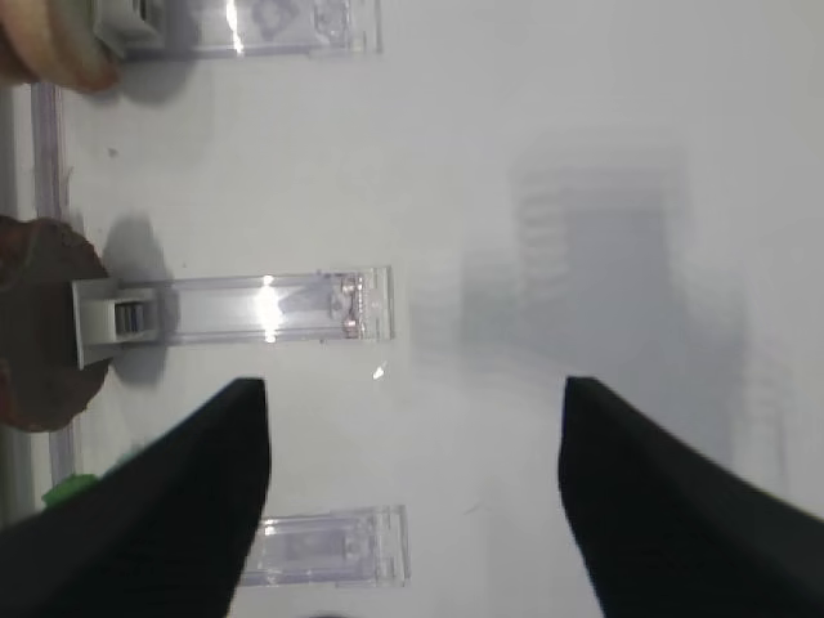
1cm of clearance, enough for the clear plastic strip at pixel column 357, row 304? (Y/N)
N
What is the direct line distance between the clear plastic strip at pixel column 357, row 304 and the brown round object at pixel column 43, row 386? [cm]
~14.1cm
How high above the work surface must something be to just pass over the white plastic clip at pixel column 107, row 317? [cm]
~4.7cm
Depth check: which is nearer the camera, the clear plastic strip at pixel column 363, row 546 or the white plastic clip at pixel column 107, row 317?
The white plastic clip
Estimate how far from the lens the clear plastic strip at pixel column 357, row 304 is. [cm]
~32.3cm
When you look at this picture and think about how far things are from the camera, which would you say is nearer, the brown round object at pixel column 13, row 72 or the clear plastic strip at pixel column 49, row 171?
The brown round object
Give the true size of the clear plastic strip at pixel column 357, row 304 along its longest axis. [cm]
~12.0cm
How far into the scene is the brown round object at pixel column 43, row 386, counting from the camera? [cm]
~25.7cm
